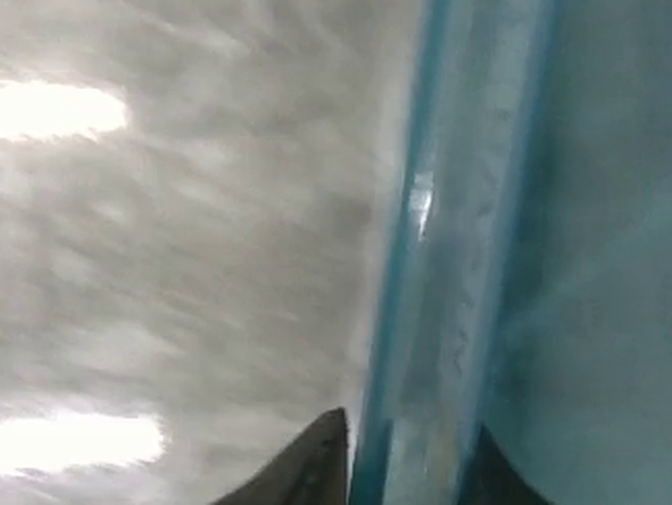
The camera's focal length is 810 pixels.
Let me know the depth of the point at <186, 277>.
~17.5 cm
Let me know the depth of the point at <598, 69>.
~17.3 cm
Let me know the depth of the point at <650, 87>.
~17.4 cm
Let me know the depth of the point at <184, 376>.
~17.9 cm
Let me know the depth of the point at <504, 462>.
~11.2 cm
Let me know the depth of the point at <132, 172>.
~17.1 cm
